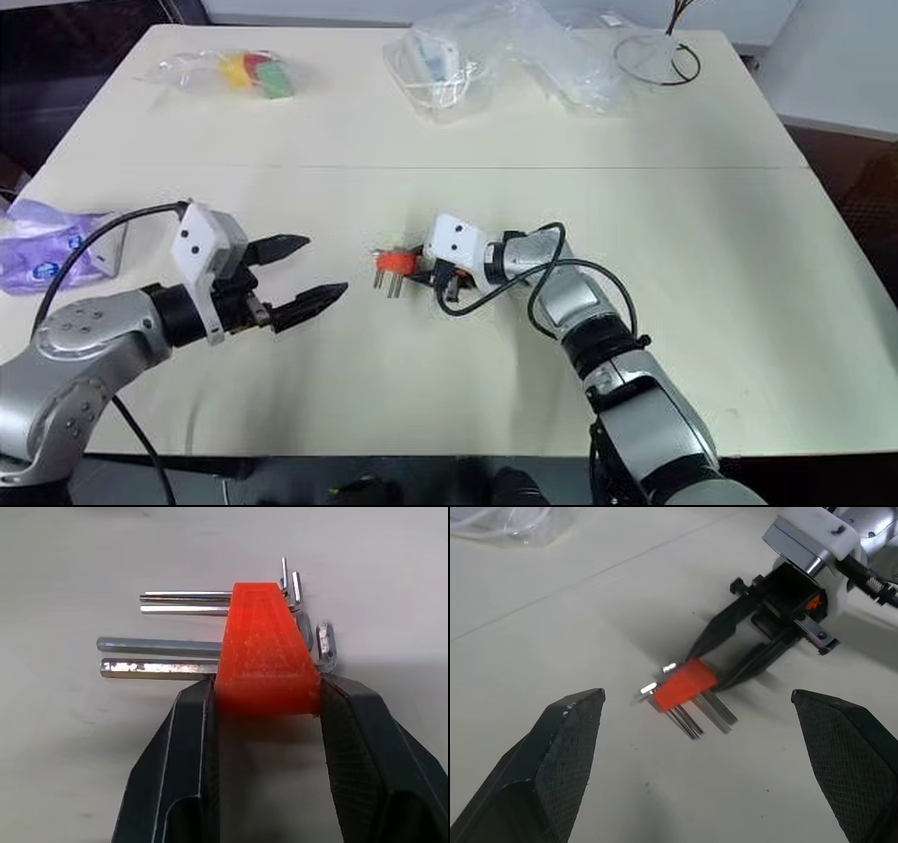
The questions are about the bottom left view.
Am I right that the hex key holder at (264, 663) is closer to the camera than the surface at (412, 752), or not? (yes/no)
no

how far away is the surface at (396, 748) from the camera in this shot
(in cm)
about 6 centimetres

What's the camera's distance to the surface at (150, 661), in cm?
about 11 centimetres

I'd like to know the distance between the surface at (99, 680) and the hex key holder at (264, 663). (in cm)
about 5 centimetres

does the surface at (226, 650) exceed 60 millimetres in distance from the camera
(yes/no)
yes

